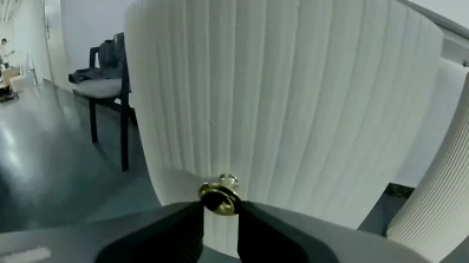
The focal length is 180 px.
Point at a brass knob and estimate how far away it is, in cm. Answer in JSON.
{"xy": [217, 196], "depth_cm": 10.2}
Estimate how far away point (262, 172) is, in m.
0.101
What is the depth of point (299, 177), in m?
0.099
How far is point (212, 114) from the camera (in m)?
0.096
